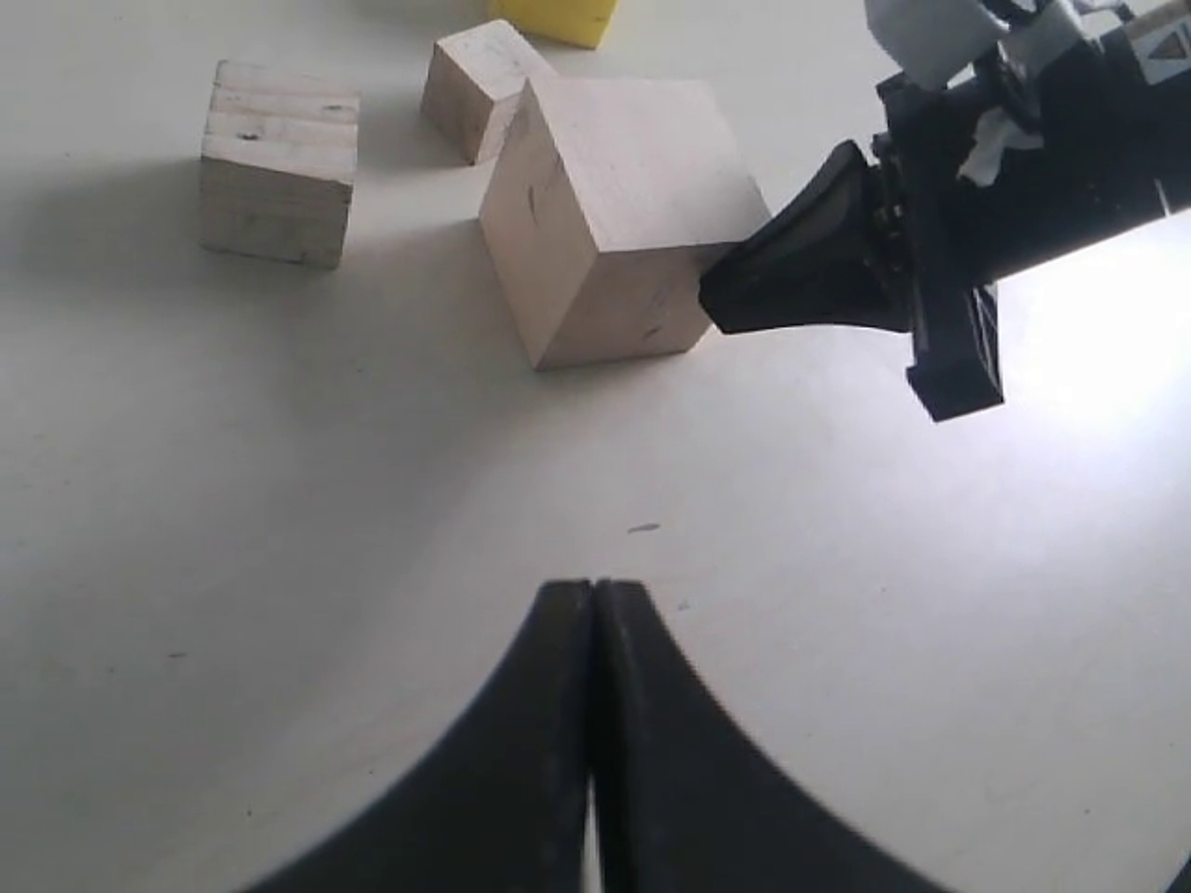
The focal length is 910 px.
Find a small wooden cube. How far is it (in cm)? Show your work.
Position in the image: (280, 144)
Edge pixels: (263, 258), (292, 76)
Apparent span = sqrt((292 - 263)^2 + (258 - 76)^2) = 184 px
Actual span: about 6.8 cm
Depth = focal length * actual span / apparent span = 910 * 6.8 / 184 = 33.6 cm
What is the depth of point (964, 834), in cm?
33.5
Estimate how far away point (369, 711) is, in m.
0.286
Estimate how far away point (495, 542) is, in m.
0.328
